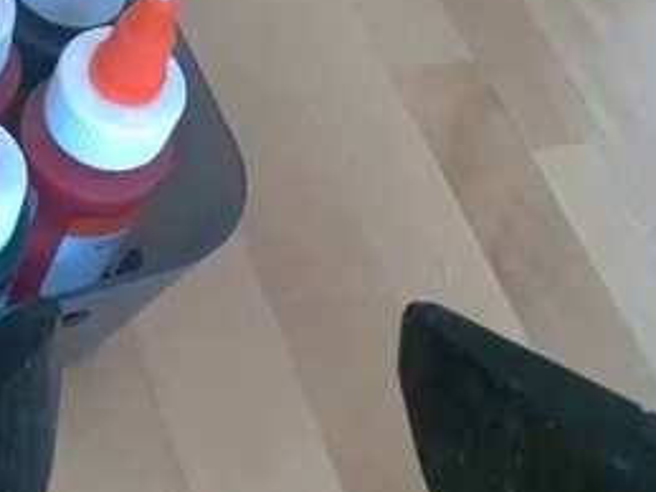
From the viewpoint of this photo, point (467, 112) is 36 centimeters away.
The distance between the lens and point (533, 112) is 38 centimeters.
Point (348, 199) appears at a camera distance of 31 centimeters.
